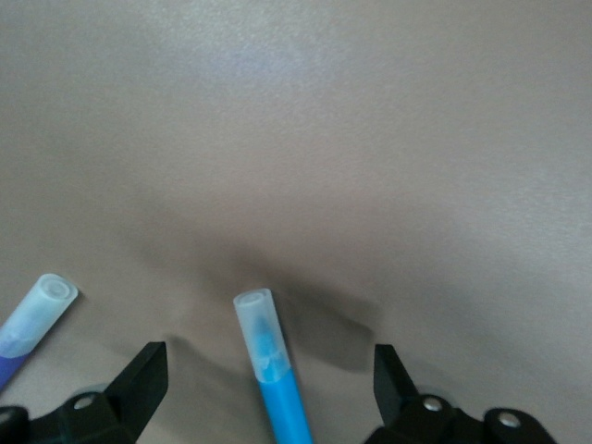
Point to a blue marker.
column 277, row 388
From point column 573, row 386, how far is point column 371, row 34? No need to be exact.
Around 17 centimetres.
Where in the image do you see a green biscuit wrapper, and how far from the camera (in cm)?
No green biscuit wrapper visible.
